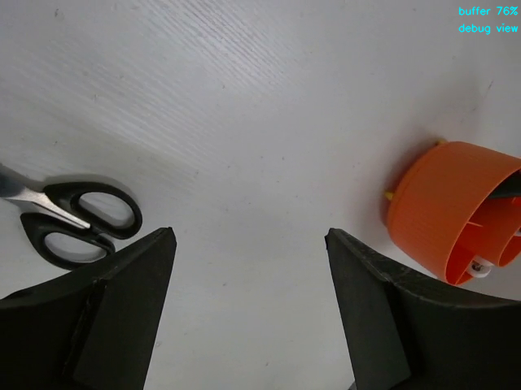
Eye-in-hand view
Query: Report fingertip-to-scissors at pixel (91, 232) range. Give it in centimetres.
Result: 12.2 centimetres
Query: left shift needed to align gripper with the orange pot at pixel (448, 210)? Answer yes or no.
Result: no
